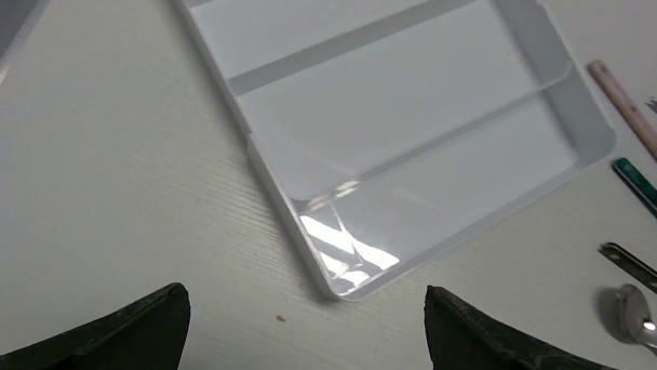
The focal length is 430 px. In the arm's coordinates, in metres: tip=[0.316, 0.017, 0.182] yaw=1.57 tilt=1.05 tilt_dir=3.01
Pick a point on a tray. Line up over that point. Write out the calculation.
Tray: pixel (406, 113)
Spot straight below the gripper: (264, 303)
Gap right in the picture: about 0.112 m
Gap up in the picture: about 0.156 m
Picture right, in the arm's axes = (cos(yaw), sin(yaw)) = (cos(1.57), sin(1.57)) = (0.001, 1.000)
Picture up, in the arm's axes = (-sin(yaw), cos(yaw)) = (-1.000, 0.001)
Move = gap right * picture right + gap up * picture up = 0.112 * (0.001, 1.000) + 0.156 * (-1.000, 0.001) = (-0.156, 0.112) m
Goal = tip + move = (0.316, 0.017) + (-0.156, 0.112) = (0.160, 0.129) m
Length of the move = sqrt((-0.156)^2 + 0.112^2) = 0.192 m
Lined up to begin with (within 0.02 m)? 0.192 >= 0.02, so no
